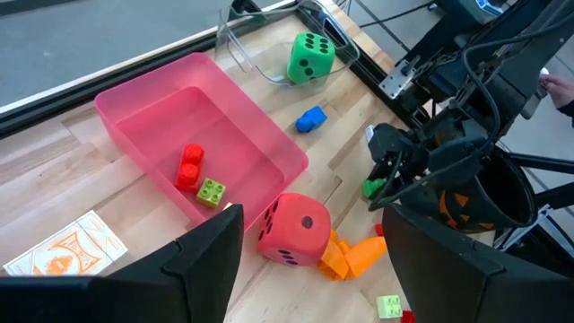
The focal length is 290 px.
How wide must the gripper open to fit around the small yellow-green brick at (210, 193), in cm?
That'd be about 3cm.

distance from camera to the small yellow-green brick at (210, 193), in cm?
About 41cm.

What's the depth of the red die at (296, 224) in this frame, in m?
Somewhere near 0.38m.

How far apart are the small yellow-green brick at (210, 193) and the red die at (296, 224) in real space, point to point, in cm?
Close to 13cm.

